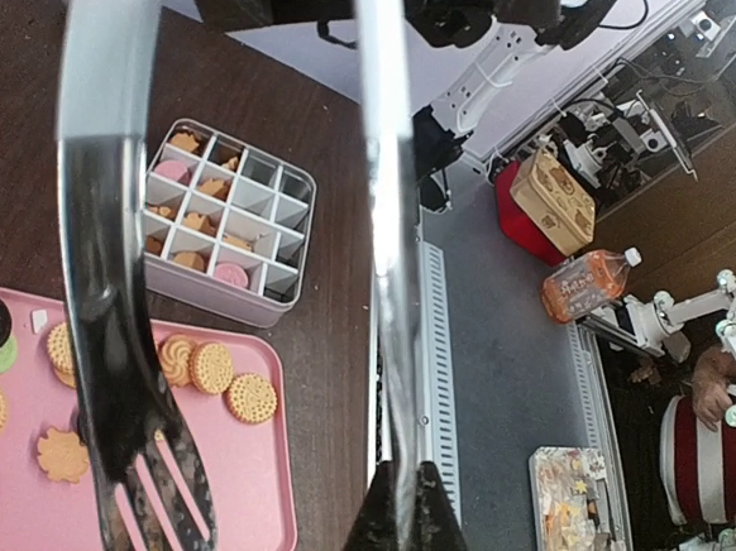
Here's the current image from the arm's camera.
Q: Is the statement 'the golden cookie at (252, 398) is to the left of the gripper, as the camera sees it' false or true?
A. false
B. true
A: B.
Q: If the robot shifts sideways to the camera's right, does it go toward or away from the golden cookie?
A. toward
B. away from
A: B.
